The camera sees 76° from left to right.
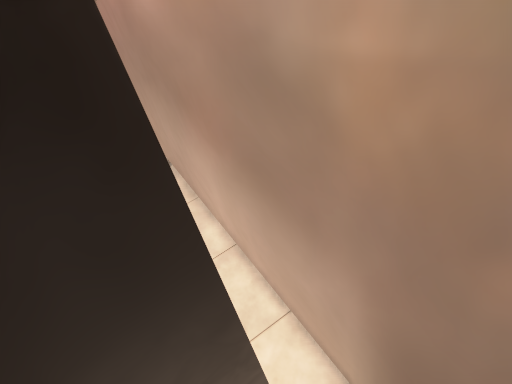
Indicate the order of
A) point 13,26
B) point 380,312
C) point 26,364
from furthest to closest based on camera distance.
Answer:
point 380,312 → point 26,364 → point 13,26

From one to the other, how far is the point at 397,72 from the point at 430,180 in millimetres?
93

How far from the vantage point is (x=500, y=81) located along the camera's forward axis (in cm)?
19.1

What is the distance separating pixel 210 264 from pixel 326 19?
0.235 m

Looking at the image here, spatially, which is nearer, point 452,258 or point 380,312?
point 452,258

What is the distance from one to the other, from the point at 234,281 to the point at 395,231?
2.652 feet

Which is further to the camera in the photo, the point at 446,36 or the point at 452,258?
the point at 452,258

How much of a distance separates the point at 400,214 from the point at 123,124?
0.886 feet

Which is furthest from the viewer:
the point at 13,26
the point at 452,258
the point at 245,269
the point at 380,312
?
the point at 245,269

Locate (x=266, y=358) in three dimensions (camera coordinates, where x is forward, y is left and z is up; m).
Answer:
(0.899, -0.029, -0.458)

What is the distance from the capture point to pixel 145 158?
0.198 meters

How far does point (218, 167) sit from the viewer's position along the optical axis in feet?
2.797

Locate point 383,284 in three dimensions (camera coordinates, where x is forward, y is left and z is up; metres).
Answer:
(0.427, -0.167, -0.121)

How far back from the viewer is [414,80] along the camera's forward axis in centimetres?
23.8

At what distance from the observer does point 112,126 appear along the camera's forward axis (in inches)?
6.96

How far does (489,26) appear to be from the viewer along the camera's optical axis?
7.16 inches

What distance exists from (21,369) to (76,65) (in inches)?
8.58

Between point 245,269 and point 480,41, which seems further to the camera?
point 245,269

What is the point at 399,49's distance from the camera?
0.236 meters

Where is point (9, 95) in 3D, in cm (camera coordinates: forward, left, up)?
(14.4, 10.9, 4.3)

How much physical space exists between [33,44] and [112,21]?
3.668 feet

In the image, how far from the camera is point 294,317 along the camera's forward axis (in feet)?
3.170

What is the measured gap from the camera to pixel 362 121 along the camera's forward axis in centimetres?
30.6
